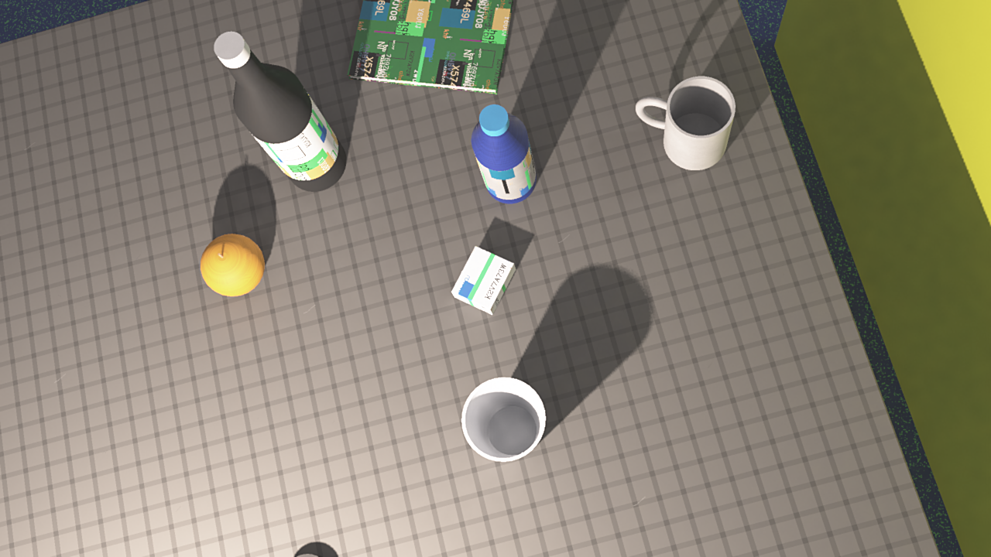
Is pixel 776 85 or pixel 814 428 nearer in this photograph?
pixel 814 428

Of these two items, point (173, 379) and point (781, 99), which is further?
point (781, 99)

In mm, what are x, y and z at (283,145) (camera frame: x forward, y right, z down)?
(1144, -230, -145)

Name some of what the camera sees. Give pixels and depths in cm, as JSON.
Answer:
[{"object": "bottle", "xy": [282, 117], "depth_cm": 109.7}, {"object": "cup", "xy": [503, 419], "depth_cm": 117.8}]

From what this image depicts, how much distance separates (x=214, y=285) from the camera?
1210mm

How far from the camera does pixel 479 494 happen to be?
1163 mm

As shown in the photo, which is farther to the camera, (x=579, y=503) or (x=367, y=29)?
(x=367, y=29)

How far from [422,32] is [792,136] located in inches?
35.86

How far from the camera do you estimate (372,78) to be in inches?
51.59

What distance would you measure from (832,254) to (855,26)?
47.4 cm

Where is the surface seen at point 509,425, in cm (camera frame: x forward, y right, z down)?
(117.6, 1.6, 16.4)

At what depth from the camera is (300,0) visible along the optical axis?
1.358 metres

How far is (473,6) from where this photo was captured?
131.4 cm

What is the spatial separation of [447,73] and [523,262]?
0.259m

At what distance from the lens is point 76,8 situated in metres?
2.212

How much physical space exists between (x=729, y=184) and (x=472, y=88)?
1.087 ft

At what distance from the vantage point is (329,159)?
1231 millimetres

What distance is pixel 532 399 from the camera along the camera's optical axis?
1.114m
